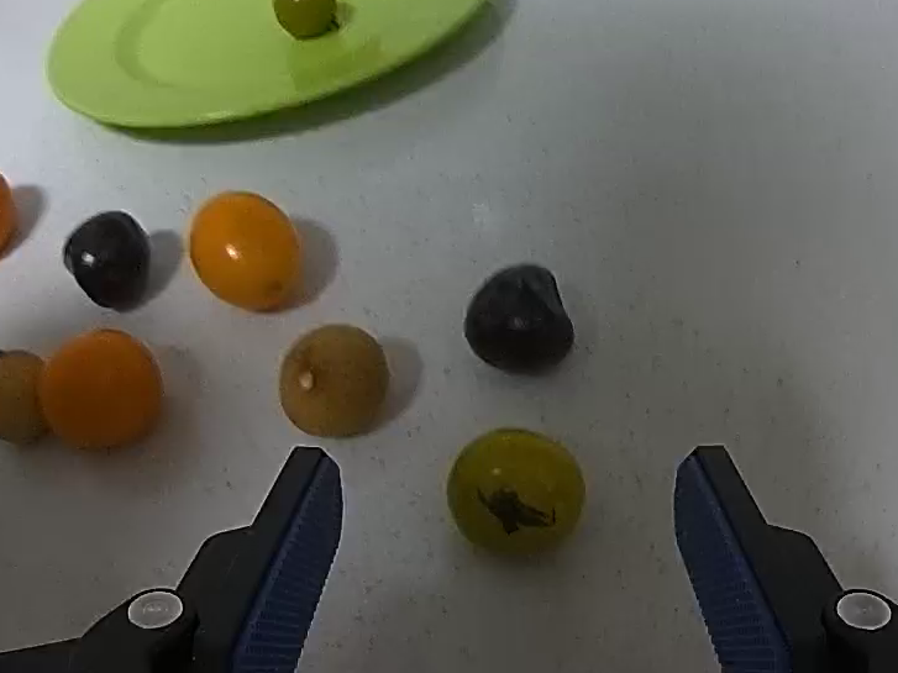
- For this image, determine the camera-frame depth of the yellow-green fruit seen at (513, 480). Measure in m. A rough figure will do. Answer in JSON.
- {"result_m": 0.15}
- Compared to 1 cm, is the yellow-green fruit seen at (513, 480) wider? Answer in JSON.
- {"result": true}
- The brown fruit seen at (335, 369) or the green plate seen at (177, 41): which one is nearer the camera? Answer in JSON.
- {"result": "brown fruit"}
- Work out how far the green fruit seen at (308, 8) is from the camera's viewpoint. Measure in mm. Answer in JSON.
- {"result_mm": 304}
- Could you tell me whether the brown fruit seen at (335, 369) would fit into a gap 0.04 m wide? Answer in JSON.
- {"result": true}
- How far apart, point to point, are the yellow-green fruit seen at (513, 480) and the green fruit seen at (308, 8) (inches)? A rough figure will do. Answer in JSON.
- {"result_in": 9}
